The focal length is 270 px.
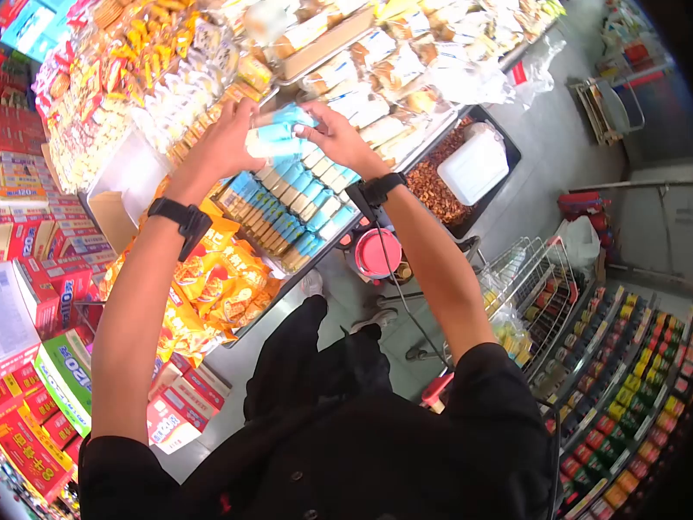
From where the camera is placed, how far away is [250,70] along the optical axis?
39.9cm

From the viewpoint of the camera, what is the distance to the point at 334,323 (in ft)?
4.88

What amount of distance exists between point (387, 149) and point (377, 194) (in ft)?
0.84

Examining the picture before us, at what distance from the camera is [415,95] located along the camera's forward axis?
0.51 meters

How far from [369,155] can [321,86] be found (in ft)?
0.80

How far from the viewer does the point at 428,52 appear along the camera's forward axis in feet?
1.69

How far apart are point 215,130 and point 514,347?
1052 millimetres

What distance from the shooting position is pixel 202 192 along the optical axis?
0.824ft

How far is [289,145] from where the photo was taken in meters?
0.35

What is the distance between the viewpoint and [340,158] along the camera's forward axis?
363 millimetres

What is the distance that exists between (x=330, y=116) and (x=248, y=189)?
252 millimetres

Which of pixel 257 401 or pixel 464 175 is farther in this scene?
pixel 464 175

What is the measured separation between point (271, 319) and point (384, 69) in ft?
4.31

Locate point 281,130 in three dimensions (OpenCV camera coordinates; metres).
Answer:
(-0.089, -0.184, 0.341)

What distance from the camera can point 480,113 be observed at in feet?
3.26

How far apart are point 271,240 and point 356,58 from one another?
0.48 m

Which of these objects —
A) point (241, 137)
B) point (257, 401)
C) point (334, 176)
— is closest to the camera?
point (241, 137)

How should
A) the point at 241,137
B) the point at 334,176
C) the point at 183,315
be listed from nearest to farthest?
the point at 241,137
the point at 183,315
the point at 334,176

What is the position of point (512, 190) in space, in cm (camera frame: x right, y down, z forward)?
(125.6, -50.9, 167.5)

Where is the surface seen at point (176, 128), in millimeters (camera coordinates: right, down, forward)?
(-366, -294, 448)

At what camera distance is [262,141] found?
0.34 metres

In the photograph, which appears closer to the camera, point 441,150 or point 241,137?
point 241,137

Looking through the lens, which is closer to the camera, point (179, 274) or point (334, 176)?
point (179, 274)
